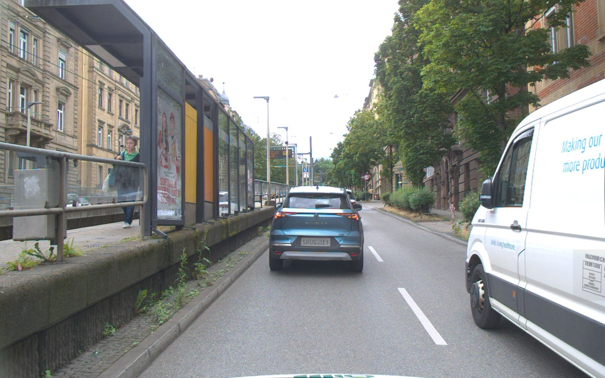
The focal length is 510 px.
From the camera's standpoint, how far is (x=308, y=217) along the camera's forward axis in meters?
8.56

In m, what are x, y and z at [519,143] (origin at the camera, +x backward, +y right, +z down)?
(-5.17, 2.16, -0.41)

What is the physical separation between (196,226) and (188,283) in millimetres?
2016

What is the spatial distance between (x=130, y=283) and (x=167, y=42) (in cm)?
345

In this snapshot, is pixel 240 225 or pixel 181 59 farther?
pixel 240 225

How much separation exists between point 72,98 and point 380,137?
25.4 m

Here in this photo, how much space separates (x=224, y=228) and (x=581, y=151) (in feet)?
22.7

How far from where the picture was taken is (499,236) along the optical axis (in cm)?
541

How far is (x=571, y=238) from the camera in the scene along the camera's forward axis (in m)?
3.82

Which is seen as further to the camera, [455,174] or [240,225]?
[455,174]

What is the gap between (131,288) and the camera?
5.26m

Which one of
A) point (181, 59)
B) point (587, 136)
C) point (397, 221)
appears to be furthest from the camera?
point (397, 221)

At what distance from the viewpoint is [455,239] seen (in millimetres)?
15733

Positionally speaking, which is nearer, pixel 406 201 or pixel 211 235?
pixel 211 235

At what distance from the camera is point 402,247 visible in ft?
45.8

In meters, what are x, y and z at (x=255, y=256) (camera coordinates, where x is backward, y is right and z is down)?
(-10.61, -1.08, 1.41)

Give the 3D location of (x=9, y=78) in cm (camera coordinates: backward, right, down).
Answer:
(-3378, -1977, -679)

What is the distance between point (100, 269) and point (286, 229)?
15.1ft

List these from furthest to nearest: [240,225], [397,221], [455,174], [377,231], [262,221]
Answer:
[455,174] > [397,221] > [377,231] > [262,221] > [240,225]

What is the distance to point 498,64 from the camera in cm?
1237

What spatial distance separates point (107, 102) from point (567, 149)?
49727 mm

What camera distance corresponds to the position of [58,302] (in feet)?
12.0

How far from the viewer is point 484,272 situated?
19.8 feet
